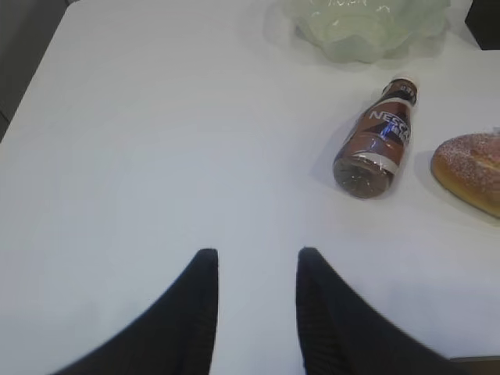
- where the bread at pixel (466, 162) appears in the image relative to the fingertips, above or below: above
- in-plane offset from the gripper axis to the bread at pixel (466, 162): right 194 mm / down 44 mm
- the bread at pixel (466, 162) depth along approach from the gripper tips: 238 mm
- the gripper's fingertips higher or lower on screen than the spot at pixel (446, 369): higher
